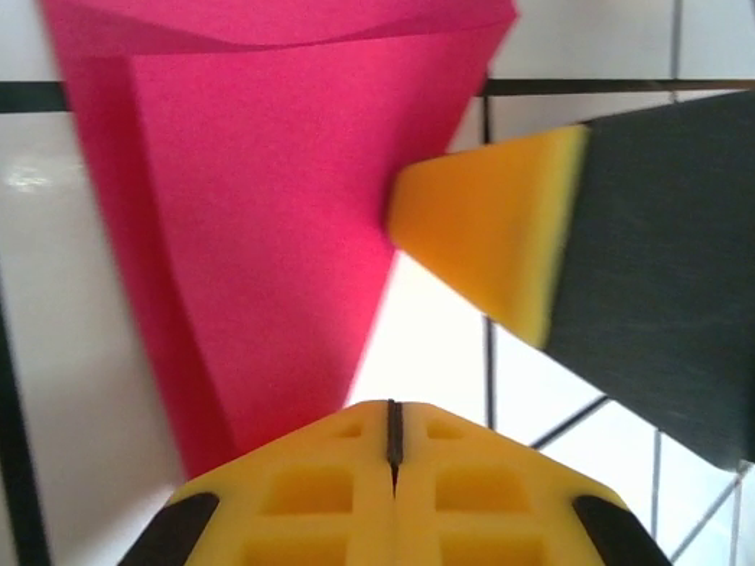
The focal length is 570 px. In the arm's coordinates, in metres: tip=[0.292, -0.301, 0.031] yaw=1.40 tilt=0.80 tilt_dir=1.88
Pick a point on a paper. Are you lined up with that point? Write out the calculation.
Paper: pixel (276, 39)
Going straight down, the gripper lands at: (319, 391)
Offset right in the image ≈ -0.008 m
Offset up in the image ≈ 0.064 m
Image right, in the arm's axes = (cos(yaw), sin(yaw)) = (cos(1.40), sin(1.40)) = (0.170, 0.985)
Image up, in the arm's axes = (-sin(yaw), cos(yaw)) = (-0.985, 0.170)
Move = offset right × image right + offset up × image up = -0.008 × (0.170, 0.985) + 0.064 × (-0.985, 0.170) = (-0.064, 0.003) m
Target = tip + move = (0.292, -0.301) + (-0.064, 0.003) = (0.228, -0.298) m
Distance to move = √((-0.064)² + 0.003²) = 0.064 m
Lined up (within 0.02 m)? 0.064 ≥ 0.02, so no
